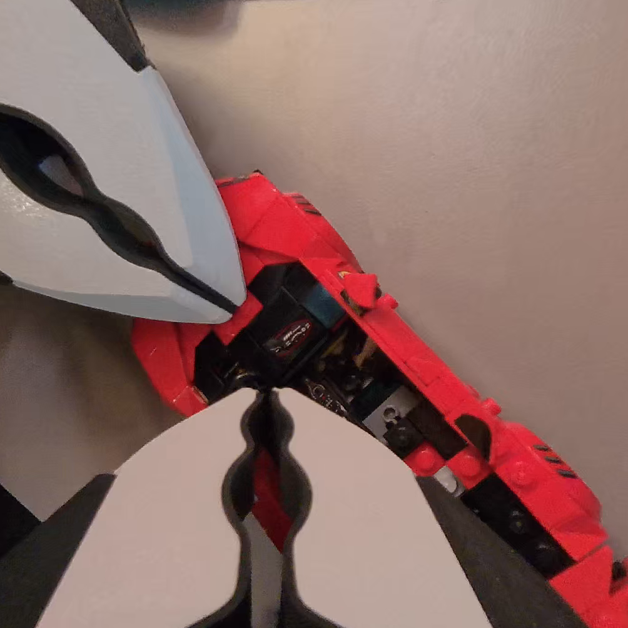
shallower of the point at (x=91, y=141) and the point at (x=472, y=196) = point at (x=91, y=141)
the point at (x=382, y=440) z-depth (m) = 0.133
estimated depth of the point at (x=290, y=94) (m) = 0.182
